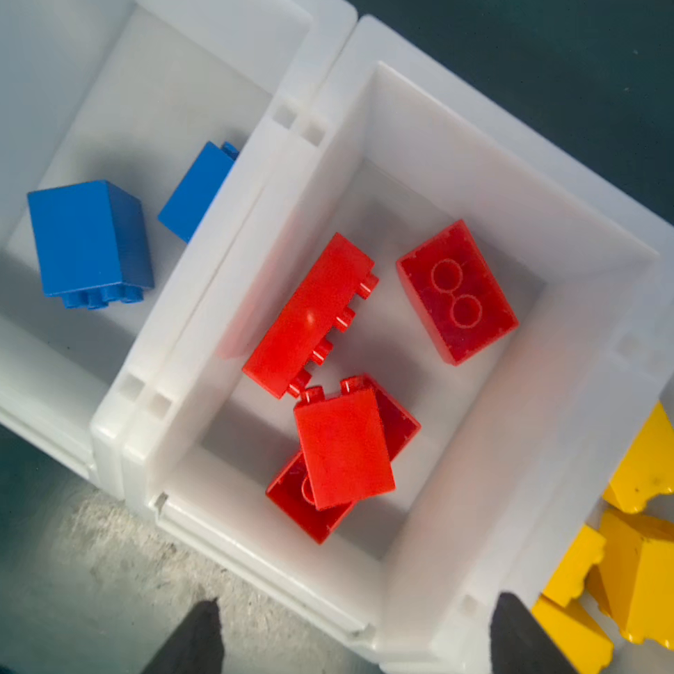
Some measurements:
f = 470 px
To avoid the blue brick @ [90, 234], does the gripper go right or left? right
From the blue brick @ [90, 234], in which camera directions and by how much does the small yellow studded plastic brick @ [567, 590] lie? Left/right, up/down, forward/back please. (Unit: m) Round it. right: 0.19, down: 0.13, forward: 0.01
